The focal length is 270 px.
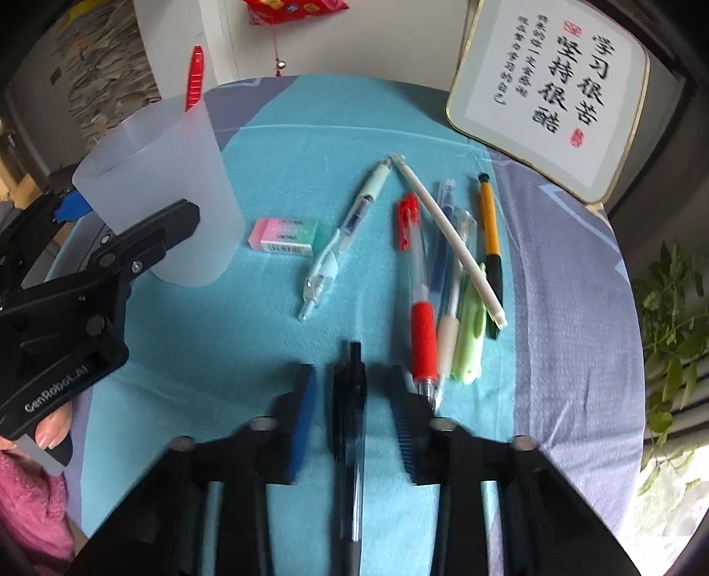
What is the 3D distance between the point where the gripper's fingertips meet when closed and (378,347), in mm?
19

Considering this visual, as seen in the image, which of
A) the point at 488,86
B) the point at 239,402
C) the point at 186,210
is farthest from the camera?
the point at 488,86

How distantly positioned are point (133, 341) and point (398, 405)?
0.160 metres

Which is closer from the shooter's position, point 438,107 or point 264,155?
point 264,155

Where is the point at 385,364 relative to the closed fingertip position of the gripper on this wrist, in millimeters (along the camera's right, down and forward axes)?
(15, -7, 0)

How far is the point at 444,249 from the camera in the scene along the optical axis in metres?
0.156

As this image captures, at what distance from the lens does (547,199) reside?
18.6 centimetres

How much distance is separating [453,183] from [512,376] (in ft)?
0.458

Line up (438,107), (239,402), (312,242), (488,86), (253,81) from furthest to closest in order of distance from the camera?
(253,81) > (438,107) > (488,86) > (312,242) > (239,402)

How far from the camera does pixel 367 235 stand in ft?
0.537

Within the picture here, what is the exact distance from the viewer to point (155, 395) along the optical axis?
11.8 centimetres

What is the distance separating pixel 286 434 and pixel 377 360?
0.068 metres

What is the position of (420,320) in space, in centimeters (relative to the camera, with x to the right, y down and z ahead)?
(3.1, 0.8, 12.3)

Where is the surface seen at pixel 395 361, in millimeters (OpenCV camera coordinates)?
(21, 29, 130)

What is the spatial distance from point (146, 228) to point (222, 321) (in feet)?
0.230

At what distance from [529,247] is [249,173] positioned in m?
0.221

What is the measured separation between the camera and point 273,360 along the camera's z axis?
0.426ft

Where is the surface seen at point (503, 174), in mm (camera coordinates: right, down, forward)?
(133, -113, 196)

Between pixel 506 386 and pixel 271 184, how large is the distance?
20.4cm

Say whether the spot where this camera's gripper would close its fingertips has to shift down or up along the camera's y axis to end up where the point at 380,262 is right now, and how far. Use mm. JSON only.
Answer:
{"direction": "up", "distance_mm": 60}

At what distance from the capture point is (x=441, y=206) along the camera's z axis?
0.172 meters

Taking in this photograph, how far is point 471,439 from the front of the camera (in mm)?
71

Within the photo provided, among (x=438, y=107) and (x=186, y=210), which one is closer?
(x=186, y=210)

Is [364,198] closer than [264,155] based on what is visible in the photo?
Yes

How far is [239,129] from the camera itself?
0.749 feet

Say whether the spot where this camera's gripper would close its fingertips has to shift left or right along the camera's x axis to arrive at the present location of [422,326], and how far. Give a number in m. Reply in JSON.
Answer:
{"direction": "right", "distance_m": 0.031}

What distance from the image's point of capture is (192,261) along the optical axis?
127 millimetres
